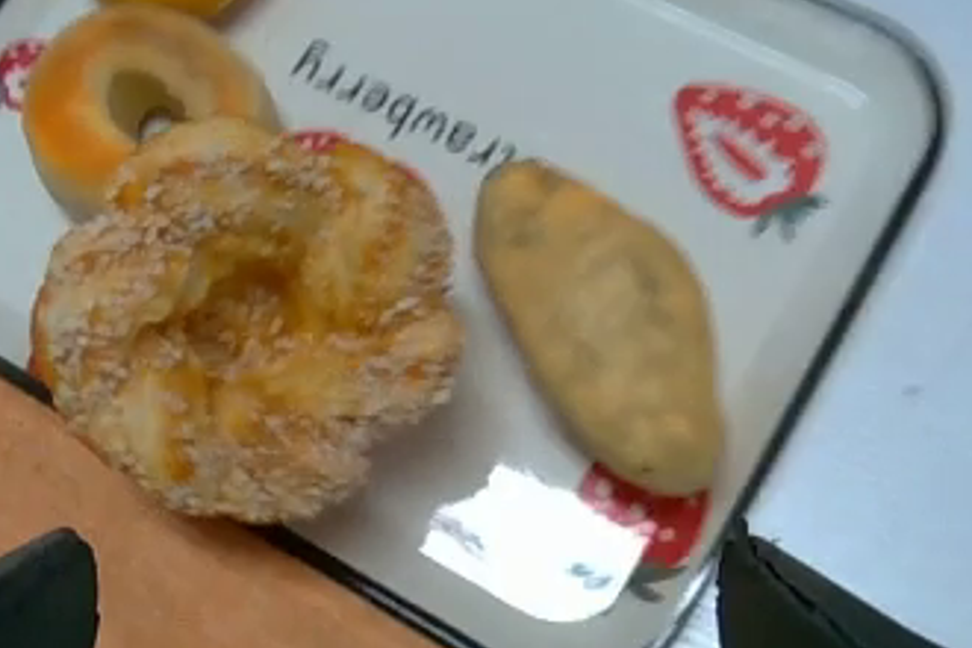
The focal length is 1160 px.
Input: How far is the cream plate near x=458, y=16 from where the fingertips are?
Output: 34.4 centimetres from the fingertips.
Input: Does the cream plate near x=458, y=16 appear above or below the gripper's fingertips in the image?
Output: The cream plate near x=458, y=16 appears above the gripper's fingertips in the image.
